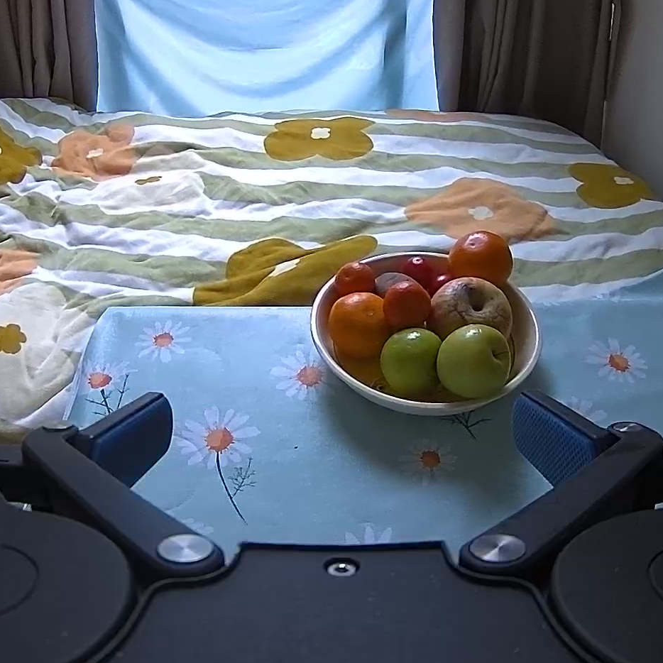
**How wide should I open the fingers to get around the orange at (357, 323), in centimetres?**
That'd be about 4.8 centimetres.

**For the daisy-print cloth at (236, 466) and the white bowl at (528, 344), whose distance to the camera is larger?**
Looks like the white bowl.

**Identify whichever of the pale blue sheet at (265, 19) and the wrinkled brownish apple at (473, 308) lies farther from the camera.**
It's the pale blue sheet.

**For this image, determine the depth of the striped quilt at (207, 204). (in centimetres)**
Roughly 105.7 centimetres from the viewpoint.

